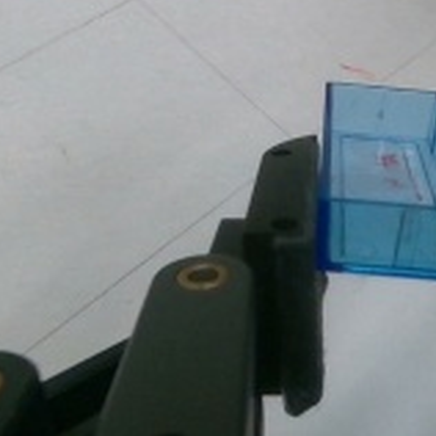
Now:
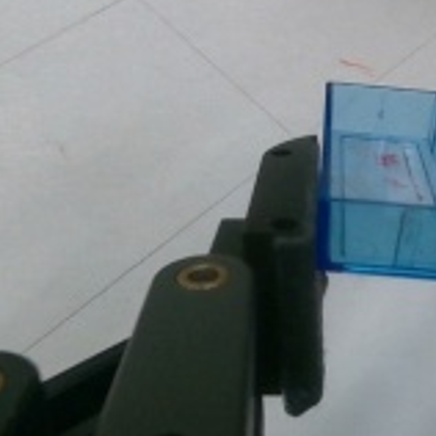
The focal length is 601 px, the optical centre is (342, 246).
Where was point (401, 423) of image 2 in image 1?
[401, 425]
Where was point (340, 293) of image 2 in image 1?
[340, 294]
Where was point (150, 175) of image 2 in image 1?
[151, 177]
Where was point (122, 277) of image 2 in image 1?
[123, 278]
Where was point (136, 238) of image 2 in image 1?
[137, 240]
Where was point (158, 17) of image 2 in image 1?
[160, 21]
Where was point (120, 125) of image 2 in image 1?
[121, 128]
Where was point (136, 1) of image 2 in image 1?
[138, 5]
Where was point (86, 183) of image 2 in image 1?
[88, 185]
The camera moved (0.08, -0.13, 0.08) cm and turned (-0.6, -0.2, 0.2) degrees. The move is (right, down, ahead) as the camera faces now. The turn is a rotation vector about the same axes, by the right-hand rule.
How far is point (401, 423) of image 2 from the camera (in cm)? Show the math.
In image 1: (401, 425)
Lens distortion: small
With the camera's turn undone = (401, 425) rotated by (0.6, 0.2, -0.2) degrees = (404, 418)
Parallax in y = 418 - 423 = -5 px, too small to triangulate
Depth by eye ≈ 17.3 cm
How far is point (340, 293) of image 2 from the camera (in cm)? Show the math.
In image 1: (340, 294)
Lens distortion: small
With the camera's turn undone = (340, 294) rotated by (0.6, 0.2, -0.2) degrees = (342, 288)
Parallax in y = 288 - 293 = -5 px, too small to triangulate
Depth by eye ≈ 18.8 cm
